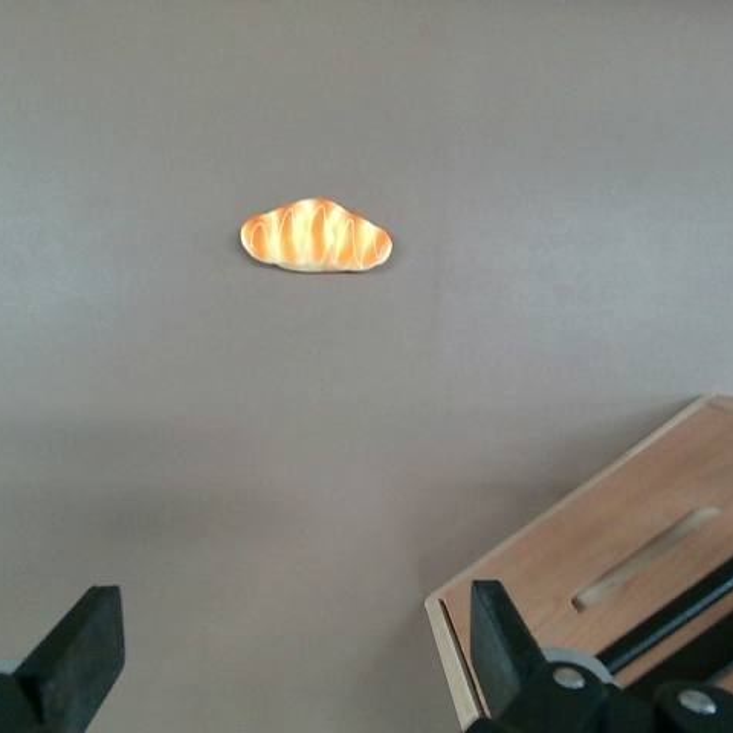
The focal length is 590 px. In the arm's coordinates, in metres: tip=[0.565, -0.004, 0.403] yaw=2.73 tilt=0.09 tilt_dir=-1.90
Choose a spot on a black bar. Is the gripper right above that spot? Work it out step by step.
Black bar: pixel (709, 591)
Spot straight below the gripper: (325, 400)
Offset right in the picture: about 0.211 m
Offset up in the picture: about -0.076 m
Picture right, in the arm's axes = (cos(yaw), sin(yaw)) = (cos(2.73), sin(2.73)) = (-0.916, 0.400)
Picture up, in the arm's axes = (-sin(yaw), cos(yaw)) = (-0.400, -0.916)
Move = offset right * picture right + offset up * picture up = 0.211 * (-0.916, 0.400) + (-0.076) * (-0.400, -0.916) = (-0.163, 0.154) m
Goal = tip + move = (0.565, -0.004) + (-0.163, 0.154) = (0.402, 0.150) m
Length of the move = sqrt((-0.163)^2 + 0.154^2) = 0.224 m
Lined up (within 0.02 m)? 0.224 >= 0.02, so no
